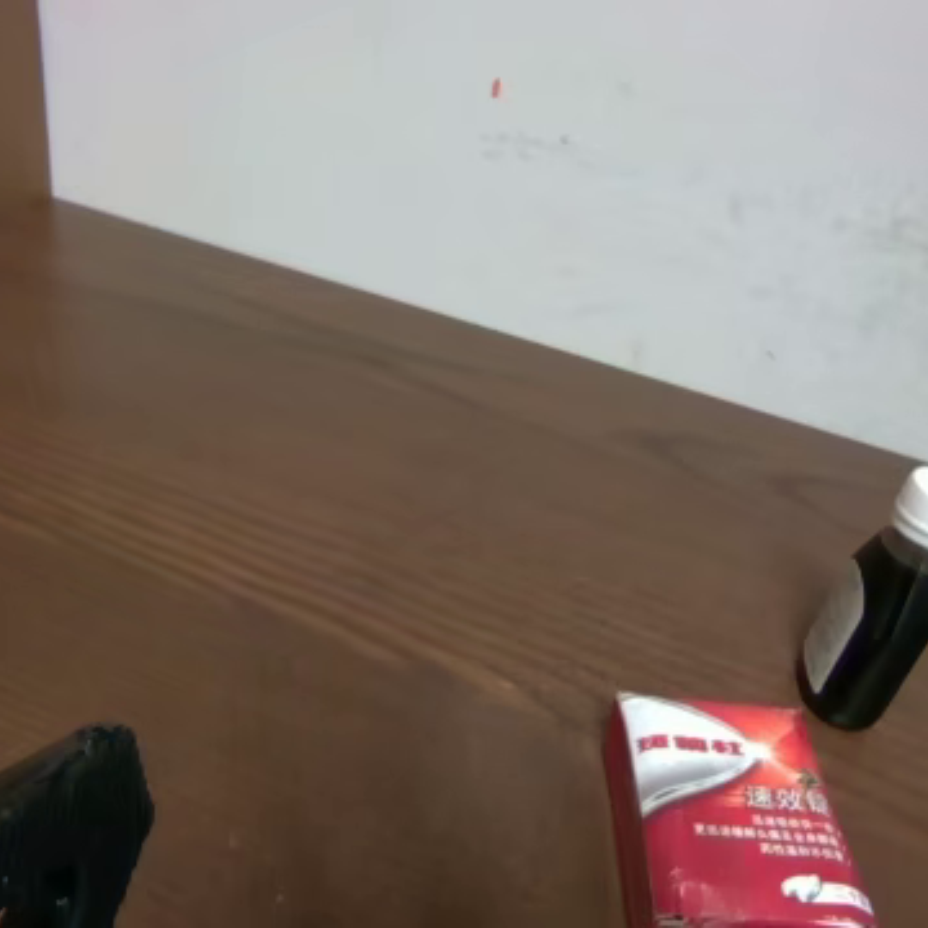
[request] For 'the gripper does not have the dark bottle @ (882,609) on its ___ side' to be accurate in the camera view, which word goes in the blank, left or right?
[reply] Left
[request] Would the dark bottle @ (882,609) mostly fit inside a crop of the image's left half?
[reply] No
